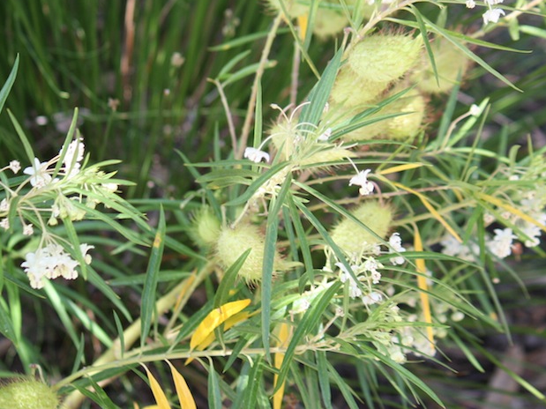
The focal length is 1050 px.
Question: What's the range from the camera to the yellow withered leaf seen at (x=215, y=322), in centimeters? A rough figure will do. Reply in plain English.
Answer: The distance between the lens and the yellow withered leaf seen at (x=215, y=322) is 63 centimeters.

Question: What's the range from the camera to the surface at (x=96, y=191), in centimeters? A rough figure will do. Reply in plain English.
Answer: The distance between the lens and the surface at (x=96, y=191) is 59 centimeters.

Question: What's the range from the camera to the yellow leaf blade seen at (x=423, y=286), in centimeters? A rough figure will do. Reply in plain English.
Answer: The distance between the lens and the yellow leaf blade seen at (x=423, y=286) is 67 centimeters.

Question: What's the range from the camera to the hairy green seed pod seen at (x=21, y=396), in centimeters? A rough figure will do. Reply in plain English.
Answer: The distance between the lens and the hairy green seed pod seen at (x=21, y=396) is 61 centimeters.

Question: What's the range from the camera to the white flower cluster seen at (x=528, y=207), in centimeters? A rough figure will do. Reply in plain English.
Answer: The distance between the lens and the white flower cluster seen at (x=528, y=207) is 70 centimeters.

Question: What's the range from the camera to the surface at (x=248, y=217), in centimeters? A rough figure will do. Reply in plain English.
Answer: The distance between the lens and the surface at (x=248, y=217) is 69 centimeters.

